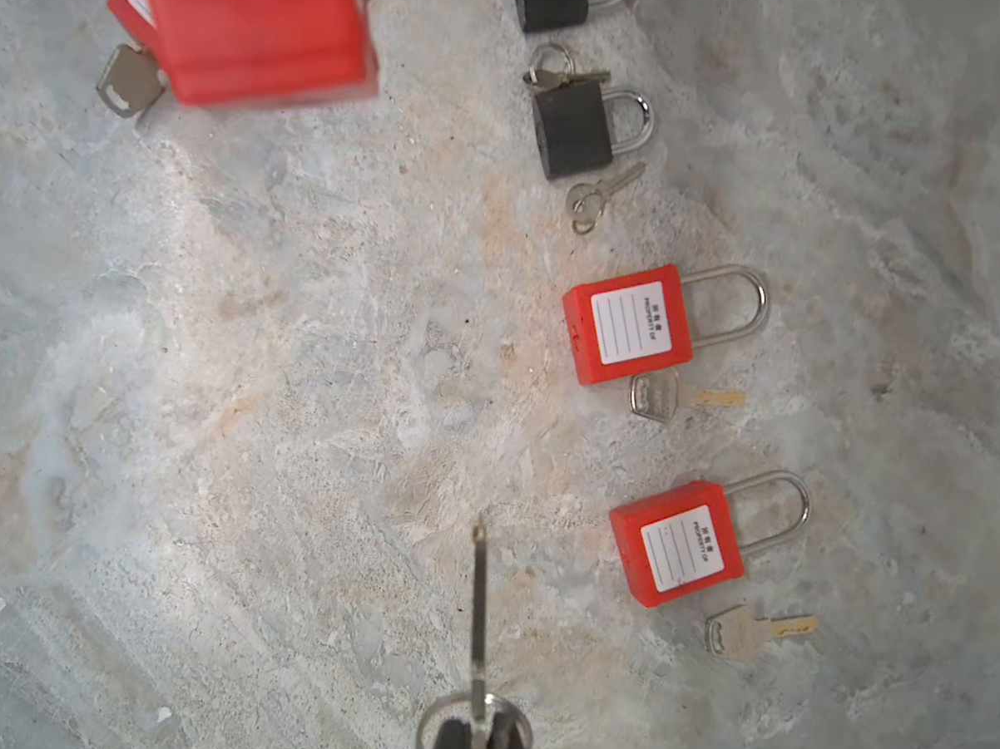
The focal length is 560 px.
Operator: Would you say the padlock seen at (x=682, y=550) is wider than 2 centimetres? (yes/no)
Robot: yes
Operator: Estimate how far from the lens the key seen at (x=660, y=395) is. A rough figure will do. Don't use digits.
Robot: twenty-five centimetres
